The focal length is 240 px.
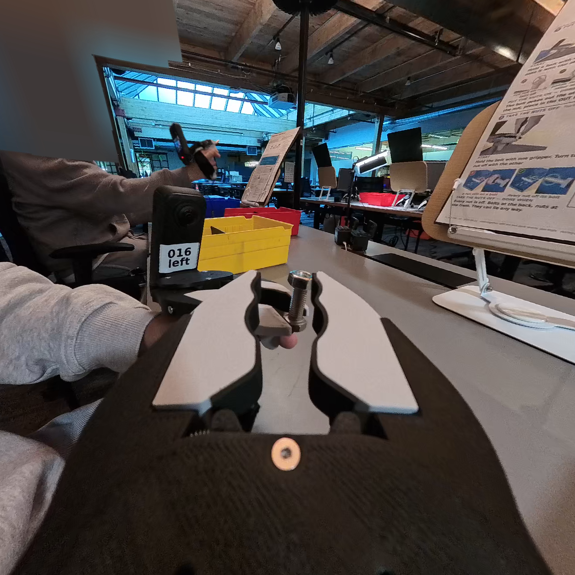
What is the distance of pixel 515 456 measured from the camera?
202 millimetres

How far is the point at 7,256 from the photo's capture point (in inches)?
29.45

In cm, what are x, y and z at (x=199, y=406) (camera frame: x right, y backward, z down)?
(-2.3, -6.3, 3.1)

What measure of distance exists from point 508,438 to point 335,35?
19.303 ft

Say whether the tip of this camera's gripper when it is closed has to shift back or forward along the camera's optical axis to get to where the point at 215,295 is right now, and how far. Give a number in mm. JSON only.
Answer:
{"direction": "back", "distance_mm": 40}

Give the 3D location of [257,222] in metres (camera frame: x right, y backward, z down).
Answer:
(-0.093, -0.751, -0.202)

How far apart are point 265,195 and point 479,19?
3512 mm

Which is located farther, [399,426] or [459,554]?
[399,426]

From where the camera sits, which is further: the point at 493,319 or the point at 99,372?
the point at 99,372

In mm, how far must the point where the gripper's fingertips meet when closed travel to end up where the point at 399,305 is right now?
370

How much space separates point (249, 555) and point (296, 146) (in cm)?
189.4

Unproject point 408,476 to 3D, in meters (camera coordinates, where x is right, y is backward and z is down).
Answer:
(0.024, -0.047, 0.037)

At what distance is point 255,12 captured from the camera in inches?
148.03

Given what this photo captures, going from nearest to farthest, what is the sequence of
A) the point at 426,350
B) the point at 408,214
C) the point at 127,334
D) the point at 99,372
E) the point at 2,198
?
the point at 127,334 → the point at 426,350 → the point at 2,198 → the point at 99,372 → the point at 408,214

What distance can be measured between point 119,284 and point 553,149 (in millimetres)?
1164

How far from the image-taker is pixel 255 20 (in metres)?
3.800

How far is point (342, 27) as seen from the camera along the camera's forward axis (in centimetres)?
392.9

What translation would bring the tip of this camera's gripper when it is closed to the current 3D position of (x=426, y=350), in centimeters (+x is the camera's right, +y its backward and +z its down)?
(19.0, -18.3, 9.3)

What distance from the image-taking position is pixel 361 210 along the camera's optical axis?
249.3 cm

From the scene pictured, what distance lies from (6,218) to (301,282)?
3.472 ft

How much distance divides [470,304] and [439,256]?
3.175 metres

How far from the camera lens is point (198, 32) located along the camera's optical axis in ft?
14.224

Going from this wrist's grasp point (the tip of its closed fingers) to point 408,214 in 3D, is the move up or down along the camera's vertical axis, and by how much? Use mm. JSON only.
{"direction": "up", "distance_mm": 551}

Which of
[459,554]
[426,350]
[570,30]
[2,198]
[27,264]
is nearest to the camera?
[459,554]

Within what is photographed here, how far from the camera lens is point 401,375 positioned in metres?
0.072

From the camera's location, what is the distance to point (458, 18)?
2.479 m

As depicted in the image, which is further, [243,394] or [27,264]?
[27,264]
